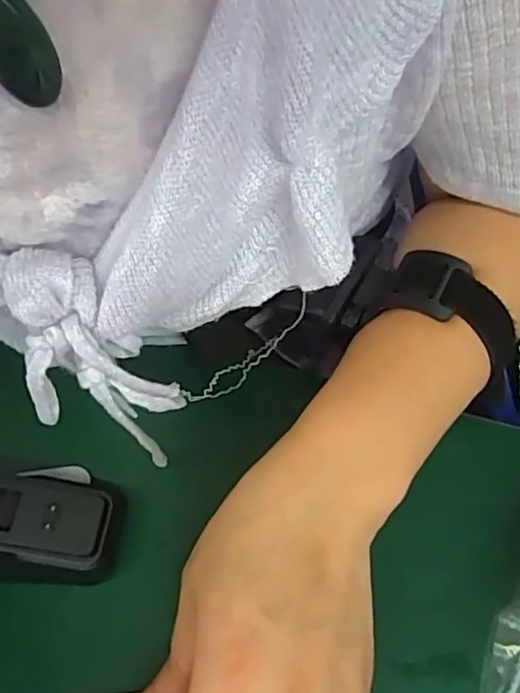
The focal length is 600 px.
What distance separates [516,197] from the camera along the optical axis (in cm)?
24.9

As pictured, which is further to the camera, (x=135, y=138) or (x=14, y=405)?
(x=14, y=405)

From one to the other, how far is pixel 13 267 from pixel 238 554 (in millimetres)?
117

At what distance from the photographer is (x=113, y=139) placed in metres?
0.176

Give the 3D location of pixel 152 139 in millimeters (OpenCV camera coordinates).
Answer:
(-30, -59, 178)

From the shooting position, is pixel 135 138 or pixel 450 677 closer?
pixel 135 138

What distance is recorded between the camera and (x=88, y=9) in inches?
6.46

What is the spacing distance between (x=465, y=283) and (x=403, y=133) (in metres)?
0.067

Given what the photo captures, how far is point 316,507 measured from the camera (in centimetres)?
21.3

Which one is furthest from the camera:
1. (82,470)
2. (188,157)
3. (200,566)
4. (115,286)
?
(82,470)

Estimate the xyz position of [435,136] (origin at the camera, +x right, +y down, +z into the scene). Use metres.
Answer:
(0.071, -0.084, 0.240)

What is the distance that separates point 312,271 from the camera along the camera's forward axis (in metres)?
0.199

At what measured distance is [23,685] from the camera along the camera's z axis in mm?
246

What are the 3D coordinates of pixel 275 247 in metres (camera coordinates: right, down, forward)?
(0.006, -0.034, 0.208)

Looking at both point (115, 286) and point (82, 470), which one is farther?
point (82, 470)

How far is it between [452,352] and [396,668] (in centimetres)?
13.2

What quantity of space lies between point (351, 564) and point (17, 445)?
170mm

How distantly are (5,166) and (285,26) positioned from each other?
0.288 feet

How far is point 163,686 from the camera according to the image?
0.732 feet

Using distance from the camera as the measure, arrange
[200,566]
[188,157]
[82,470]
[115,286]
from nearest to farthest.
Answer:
[188,157], [115,286], [200,566], [82,470]

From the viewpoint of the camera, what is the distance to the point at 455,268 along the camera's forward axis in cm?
25.7

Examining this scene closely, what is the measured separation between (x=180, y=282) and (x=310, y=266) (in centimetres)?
4.2

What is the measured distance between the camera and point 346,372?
0.773 ft
